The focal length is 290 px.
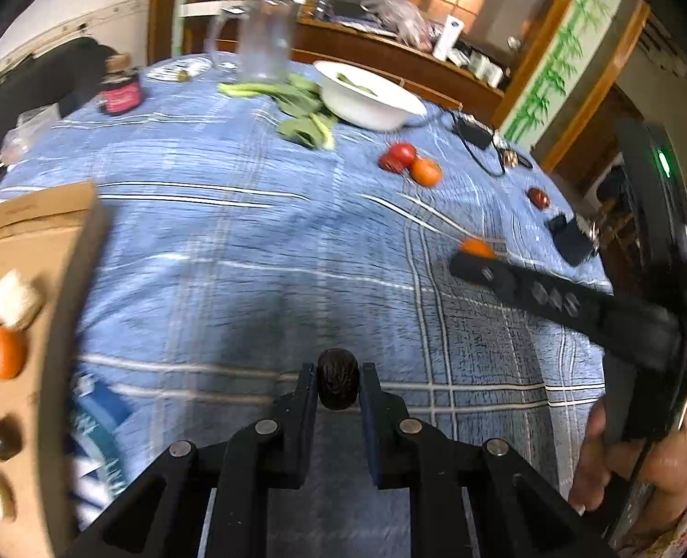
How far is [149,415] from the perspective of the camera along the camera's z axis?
10.6 cm

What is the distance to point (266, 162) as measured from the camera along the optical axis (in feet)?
0.76

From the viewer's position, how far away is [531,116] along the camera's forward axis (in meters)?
0.76

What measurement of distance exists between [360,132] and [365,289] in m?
0.23

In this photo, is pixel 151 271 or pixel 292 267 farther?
pixel 292 267

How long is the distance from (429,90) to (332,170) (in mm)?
735

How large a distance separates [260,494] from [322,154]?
0.27 metres

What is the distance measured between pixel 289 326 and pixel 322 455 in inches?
2.90

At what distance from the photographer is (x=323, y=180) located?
0.777 ft

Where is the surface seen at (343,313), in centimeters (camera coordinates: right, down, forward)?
(0.0, 2.1, 17.2)

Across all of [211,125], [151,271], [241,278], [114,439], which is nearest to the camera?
[114,439]

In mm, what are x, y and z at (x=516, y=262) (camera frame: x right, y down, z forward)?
(183, -20, 262)

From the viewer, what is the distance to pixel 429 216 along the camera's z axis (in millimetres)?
241

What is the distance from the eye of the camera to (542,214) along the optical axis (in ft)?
1.19

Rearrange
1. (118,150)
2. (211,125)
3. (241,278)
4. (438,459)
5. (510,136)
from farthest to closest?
(510,136)
(211,125)
(118,150)
(241,278)
(438,459)

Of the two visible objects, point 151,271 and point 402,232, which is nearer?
point 151,271

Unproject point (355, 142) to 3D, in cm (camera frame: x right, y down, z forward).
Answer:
(1.4, -15.6, 29.7)

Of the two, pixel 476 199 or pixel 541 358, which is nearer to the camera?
pixel 541 358

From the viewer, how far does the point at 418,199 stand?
0.751 ft

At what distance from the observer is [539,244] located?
30.3 cm

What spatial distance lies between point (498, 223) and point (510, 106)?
75.1 cm

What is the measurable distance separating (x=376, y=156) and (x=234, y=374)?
26.0 centimetres

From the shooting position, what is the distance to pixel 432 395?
15.7 centimetres
